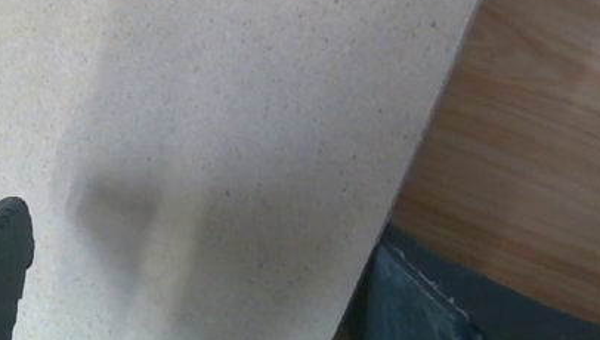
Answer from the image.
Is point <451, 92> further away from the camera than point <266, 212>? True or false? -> True.
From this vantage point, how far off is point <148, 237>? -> 14.2 cm.
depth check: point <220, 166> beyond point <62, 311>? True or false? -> False.
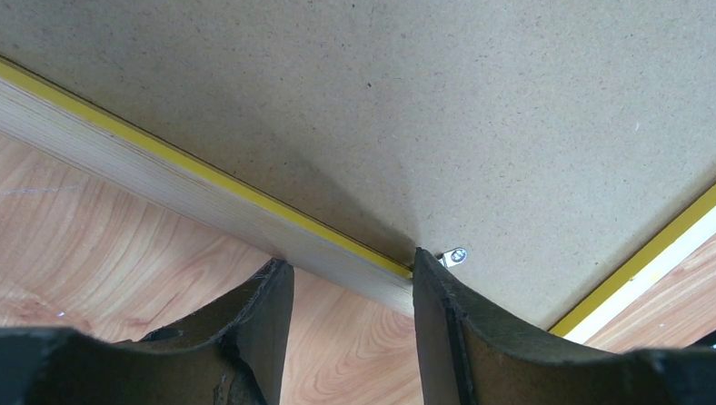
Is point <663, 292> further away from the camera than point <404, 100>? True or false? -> True.
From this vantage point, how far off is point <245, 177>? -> 13.3 cm.
